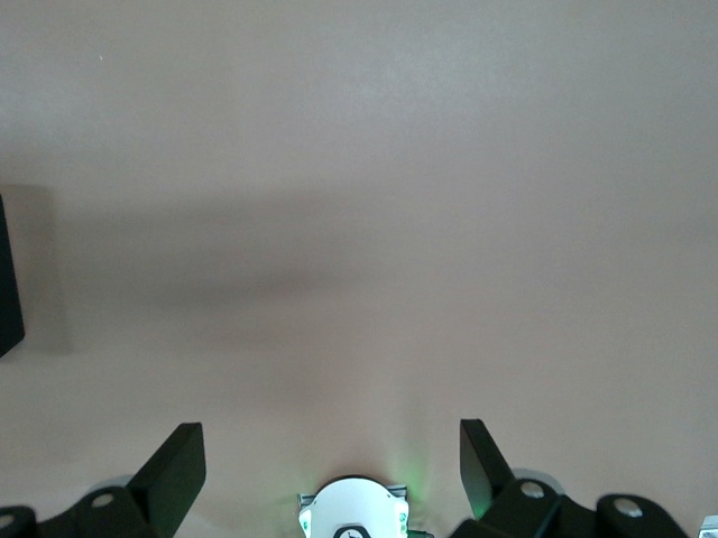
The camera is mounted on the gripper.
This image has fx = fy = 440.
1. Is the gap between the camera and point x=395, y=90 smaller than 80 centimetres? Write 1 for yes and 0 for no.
1
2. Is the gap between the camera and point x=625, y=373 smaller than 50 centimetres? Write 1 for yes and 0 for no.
0
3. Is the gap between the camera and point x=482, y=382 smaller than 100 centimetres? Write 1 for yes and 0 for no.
1
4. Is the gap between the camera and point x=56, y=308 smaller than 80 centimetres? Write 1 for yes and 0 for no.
1
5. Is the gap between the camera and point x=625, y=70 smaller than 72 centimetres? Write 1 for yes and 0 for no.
1
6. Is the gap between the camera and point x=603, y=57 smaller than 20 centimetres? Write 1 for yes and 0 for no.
0
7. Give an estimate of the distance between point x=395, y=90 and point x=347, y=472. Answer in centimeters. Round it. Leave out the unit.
60
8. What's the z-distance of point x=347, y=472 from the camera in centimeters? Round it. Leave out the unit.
73
